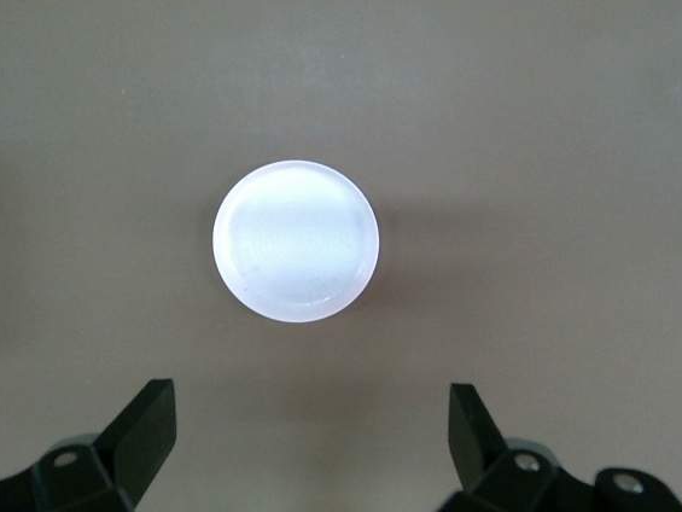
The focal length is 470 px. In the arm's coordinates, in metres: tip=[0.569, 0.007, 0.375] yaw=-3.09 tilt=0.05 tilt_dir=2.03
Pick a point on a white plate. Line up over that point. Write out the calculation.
White plate: at (293, 231)
Spot straight below the gripper: (328, 224)
Error right in the picture ≈ -0.039 m
Error up in the picture ≈ -0.008 m
Picture right, in the arm's axes = (cos(yaw), sin(yaw)) = (cos(-3.09), sin(-3.09)) = (-0.999, -0.052)
Picture up, in the arm's axes = (-sin(yaw), cos(yaw)) = (0.052, -0.999)
Move = error right × picture right + error up × picture up = -0.039 × (-0.999, -0.052) + (-0.008) × (0.052, -0.999) = (0.039, 0.010) m
Target = tip + move = (0.569, 0.007) + (0.039, 0.010) = (0.608, 0.017) m
Length of the move = √(0.039² + 0.010²) = 0.040 m
Lined up to begin with (within 0.02 m)? 0.040 ≥ 0.02, so no
